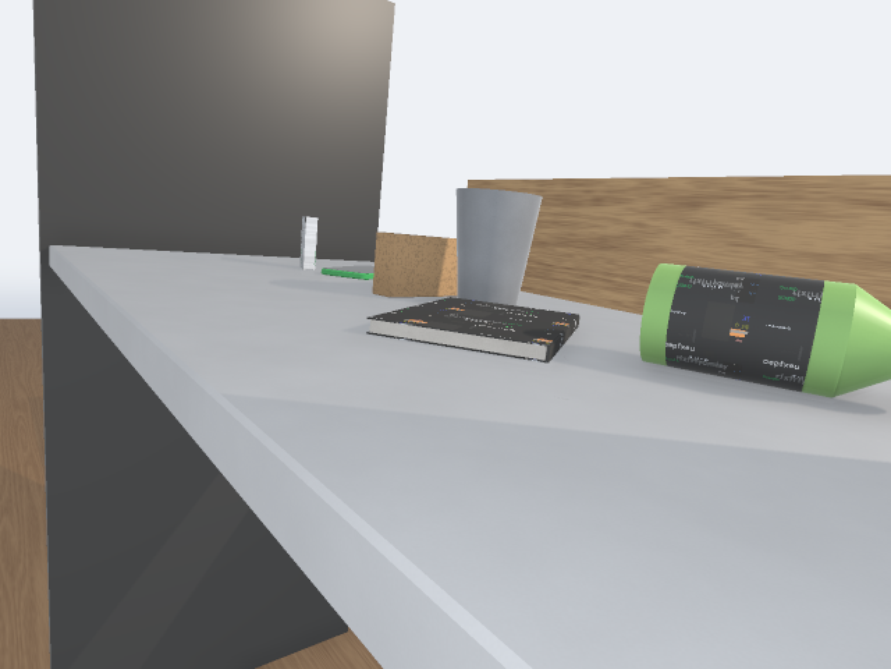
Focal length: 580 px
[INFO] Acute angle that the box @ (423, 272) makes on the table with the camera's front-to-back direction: 42°
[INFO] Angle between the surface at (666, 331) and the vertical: 12°
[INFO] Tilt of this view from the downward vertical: 80°
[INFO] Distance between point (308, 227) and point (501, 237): 14 inches
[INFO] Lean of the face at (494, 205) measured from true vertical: 6°
